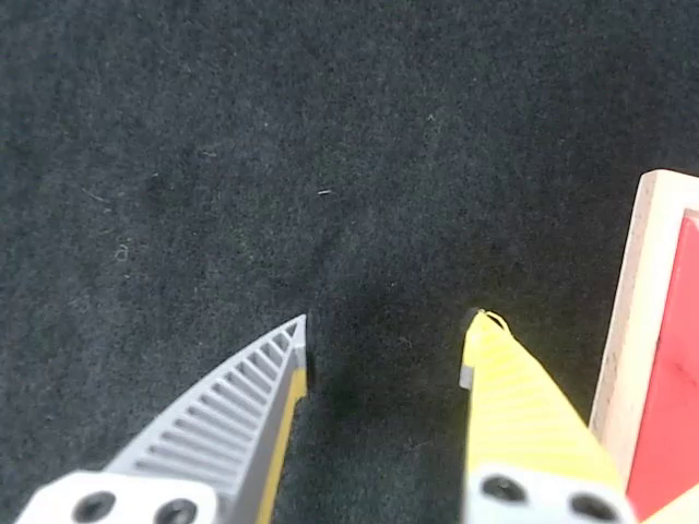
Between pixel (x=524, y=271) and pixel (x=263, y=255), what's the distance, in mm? My estimate is 80 mm.
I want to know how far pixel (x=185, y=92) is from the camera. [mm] Close to 152 mm.
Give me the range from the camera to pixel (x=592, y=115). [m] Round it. It's about 0.16 m away.
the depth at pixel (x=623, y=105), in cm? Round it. That's 16 cm.
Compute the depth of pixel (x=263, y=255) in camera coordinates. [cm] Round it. I'd say 15 cm.
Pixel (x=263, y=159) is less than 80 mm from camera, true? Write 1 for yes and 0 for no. 0
